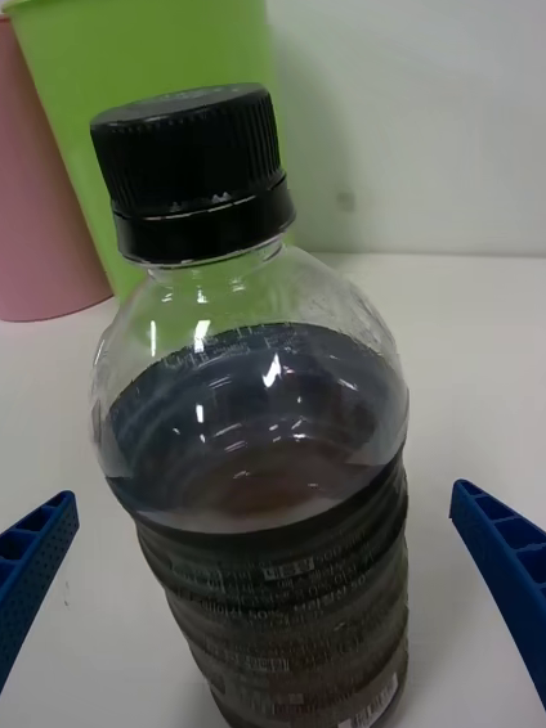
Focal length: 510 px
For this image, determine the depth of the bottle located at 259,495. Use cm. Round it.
9 cm from the camera.
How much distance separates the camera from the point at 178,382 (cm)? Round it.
Depth: 9 cm.
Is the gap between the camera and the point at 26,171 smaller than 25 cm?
Nope.
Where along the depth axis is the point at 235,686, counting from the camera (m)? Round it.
About 0.13 m.
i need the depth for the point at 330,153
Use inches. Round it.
The depth is 17 in.
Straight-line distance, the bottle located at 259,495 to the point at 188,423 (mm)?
About 17 mm.
